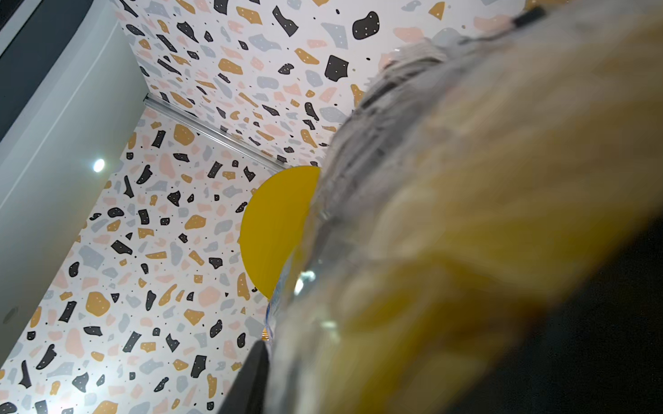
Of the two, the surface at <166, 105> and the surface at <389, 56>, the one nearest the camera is the surface at <389, 56>.
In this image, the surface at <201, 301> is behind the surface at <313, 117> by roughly 0.270 metres.
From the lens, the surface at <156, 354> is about 0.842 metres away.
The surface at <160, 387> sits 0.838 metres from the camera.
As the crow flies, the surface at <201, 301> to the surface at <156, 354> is 0.169 metres.
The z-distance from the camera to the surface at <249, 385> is 0.076 metres.
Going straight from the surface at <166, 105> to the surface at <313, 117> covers 0.520 metres.
